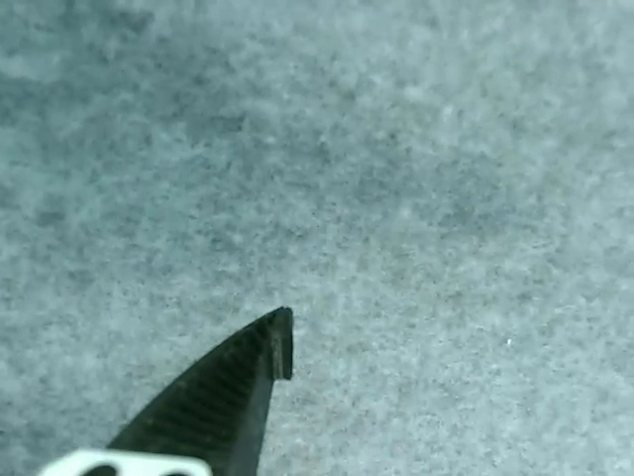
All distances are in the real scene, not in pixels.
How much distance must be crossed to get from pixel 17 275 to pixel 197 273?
2.14 inches

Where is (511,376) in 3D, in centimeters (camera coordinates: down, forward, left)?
(4.7, 15.2, -6.2)

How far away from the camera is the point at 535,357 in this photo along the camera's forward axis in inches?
5.92

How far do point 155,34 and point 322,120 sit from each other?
0.05 meters

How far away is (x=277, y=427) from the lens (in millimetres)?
150

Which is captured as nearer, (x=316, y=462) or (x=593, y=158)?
(x=593, y=158)

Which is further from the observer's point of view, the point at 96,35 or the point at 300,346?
the point at 300,346

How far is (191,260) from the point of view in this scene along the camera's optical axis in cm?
13.8

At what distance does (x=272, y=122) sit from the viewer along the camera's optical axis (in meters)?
0.13

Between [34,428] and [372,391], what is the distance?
115mm

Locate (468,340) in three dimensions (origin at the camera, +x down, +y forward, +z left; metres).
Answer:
(0.034, 0.149, -0.046)

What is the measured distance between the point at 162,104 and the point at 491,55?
93 millimetres

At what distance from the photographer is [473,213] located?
137 mm

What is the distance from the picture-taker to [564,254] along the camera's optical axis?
14.1 centimetres

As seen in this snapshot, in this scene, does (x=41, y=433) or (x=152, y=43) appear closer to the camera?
(x=152, y=43)

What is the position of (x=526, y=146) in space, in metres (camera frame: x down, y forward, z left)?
(-0.027, 0.131, -0.058)

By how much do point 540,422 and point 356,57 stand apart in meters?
0.14

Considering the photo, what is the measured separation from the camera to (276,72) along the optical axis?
0.12 m

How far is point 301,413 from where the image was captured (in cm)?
15.0

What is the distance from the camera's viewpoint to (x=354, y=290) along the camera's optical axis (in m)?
0.14

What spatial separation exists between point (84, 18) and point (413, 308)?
0.414ft
